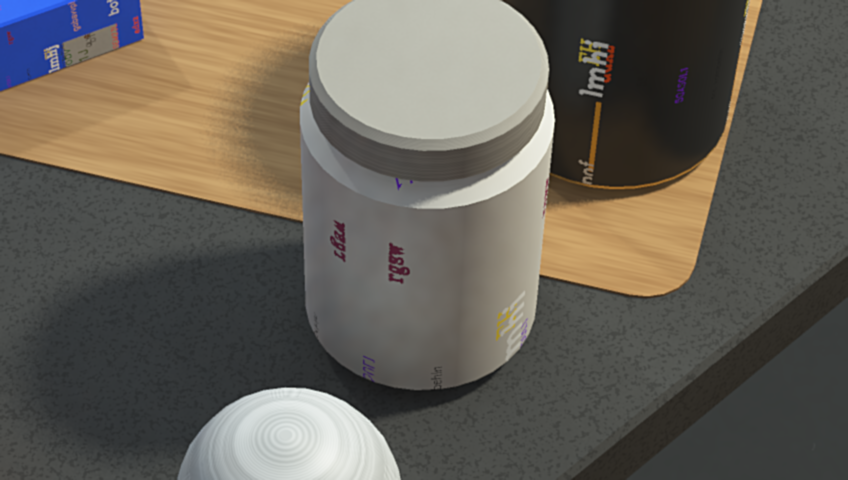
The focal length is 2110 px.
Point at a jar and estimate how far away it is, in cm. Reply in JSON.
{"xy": [424, 187], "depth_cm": 52.1}
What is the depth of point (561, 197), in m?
0.634
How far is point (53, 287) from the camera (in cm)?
60.8
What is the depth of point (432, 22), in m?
0.536
